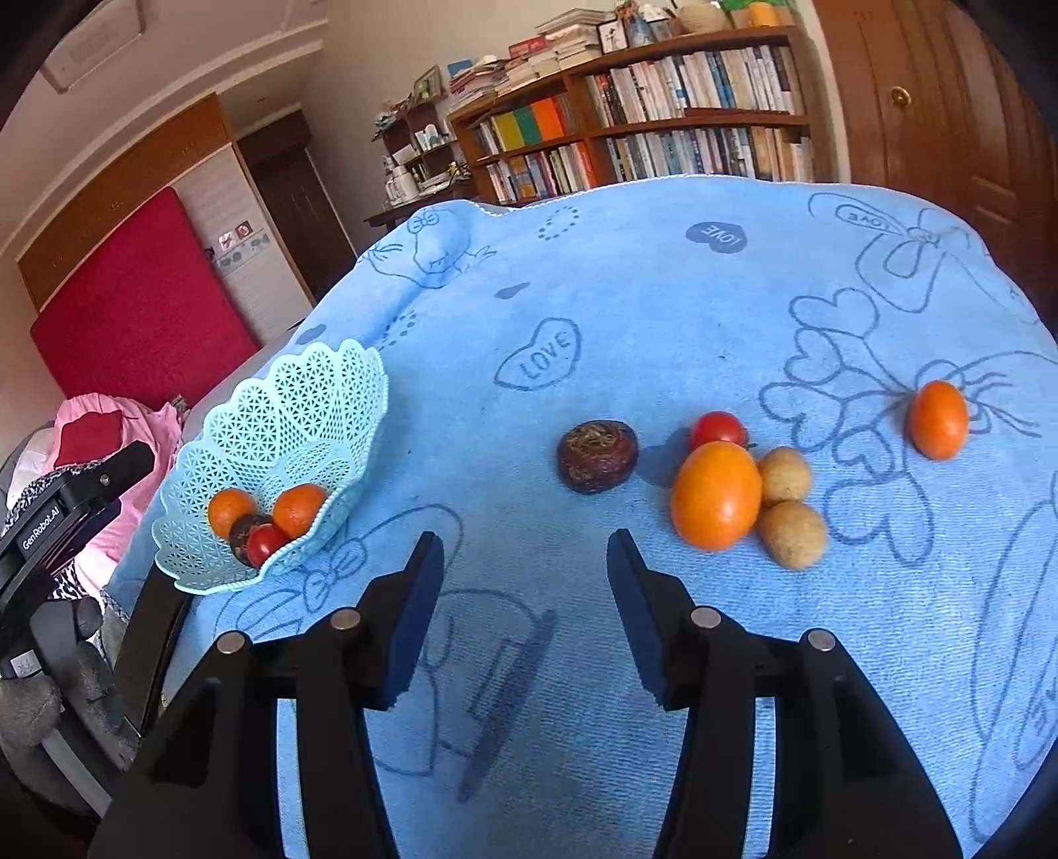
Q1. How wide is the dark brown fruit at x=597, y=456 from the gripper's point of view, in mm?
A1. About 38 millimetres.

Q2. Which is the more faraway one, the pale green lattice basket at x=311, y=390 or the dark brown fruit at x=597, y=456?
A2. The pale green lattice basket is farther.

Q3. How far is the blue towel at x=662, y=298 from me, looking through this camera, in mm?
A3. About 286 millimetres.

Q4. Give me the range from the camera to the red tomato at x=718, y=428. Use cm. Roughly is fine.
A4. Roughly 17 centimetres.

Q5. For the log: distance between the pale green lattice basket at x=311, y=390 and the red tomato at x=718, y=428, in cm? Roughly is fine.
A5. About 30 centimetres apart.

